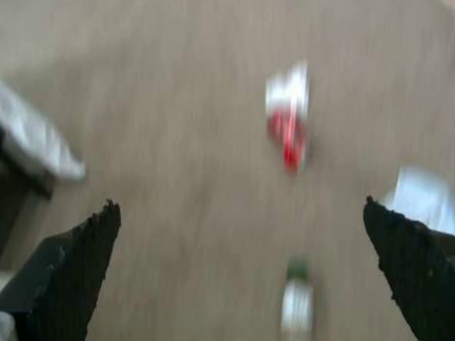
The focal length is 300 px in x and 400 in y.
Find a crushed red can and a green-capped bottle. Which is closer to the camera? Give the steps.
Crushed red can: pixel (290, 131), depth: about 64.4 cm
Green-capped bottle: pixel (298, 312), depth: about 50.0 cm
Compare the depths: 50.0 < 64.4
Closer: green-capped bottle
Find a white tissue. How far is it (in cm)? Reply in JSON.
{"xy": [426, 200], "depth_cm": 52.9}
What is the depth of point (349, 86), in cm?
69.8
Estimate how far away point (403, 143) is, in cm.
59.9
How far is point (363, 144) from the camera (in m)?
0.630
